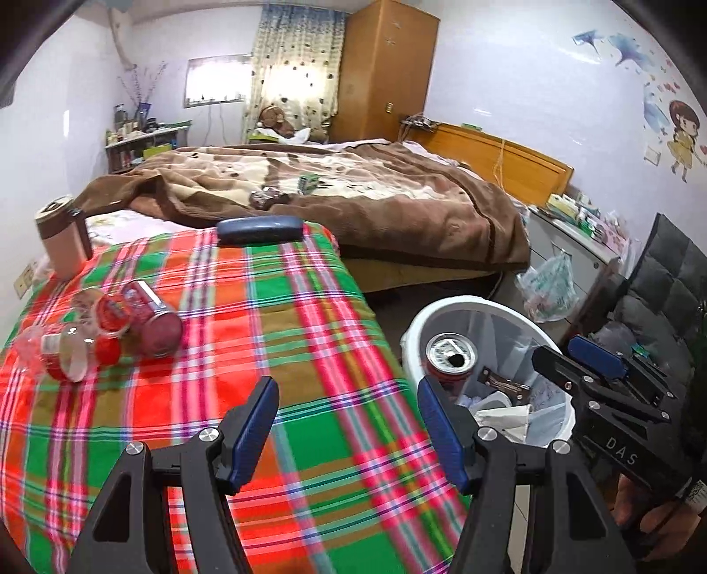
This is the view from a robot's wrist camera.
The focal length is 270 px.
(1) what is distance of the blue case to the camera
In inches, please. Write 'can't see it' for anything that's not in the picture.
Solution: 15.9
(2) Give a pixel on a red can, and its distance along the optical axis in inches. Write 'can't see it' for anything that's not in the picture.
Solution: [450, 359], 9.3 inches
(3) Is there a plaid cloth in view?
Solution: yep
